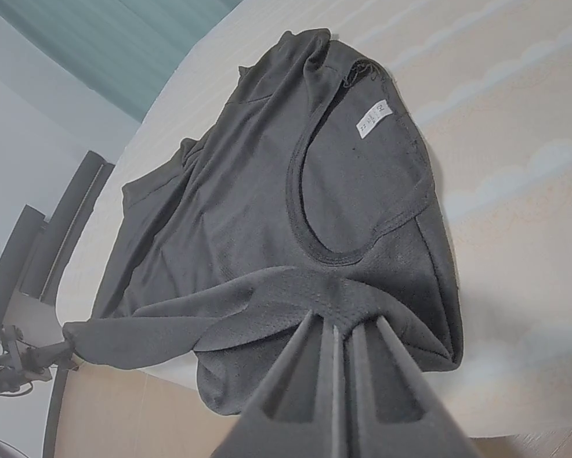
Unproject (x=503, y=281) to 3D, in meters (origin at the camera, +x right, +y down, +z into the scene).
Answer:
(0.094, 0.028, 0.115)

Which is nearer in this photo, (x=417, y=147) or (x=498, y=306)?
(x=498, y=306)

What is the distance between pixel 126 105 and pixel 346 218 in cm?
283.8

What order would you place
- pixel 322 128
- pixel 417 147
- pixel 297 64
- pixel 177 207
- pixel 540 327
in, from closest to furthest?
pixel 540 327 < pixel 417 147 < pixel 322 128 < pixel 297 64 < pixel 177 207

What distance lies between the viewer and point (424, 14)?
0.723 feet

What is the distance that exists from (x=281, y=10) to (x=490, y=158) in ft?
2.13

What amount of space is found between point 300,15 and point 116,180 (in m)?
0.81

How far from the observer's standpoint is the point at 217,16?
1.54 meters

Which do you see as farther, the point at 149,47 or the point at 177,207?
the point at 149,47

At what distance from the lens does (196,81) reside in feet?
2.62

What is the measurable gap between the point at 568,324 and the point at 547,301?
13 mm

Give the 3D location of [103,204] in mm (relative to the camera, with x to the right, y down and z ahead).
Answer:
(-598, -53, 935)

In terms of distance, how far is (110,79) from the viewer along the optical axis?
212.7cm

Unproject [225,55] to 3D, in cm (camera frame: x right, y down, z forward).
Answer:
(-17.4, -44.6, 71.1)

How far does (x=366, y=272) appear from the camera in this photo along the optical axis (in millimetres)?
151

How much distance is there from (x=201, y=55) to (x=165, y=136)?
56.0 centimetres

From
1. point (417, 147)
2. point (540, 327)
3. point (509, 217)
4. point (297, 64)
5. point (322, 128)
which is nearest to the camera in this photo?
point (540, 327)

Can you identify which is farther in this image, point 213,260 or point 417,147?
point 213,260

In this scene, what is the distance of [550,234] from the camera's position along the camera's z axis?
0.10 meters

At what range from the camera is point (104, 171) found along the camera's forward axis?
229.4 centimetres

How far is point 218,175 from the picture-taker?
0.35 meters

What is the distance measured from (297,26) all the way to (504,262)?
495 mm

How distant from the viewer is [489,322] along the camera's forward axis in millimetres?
115
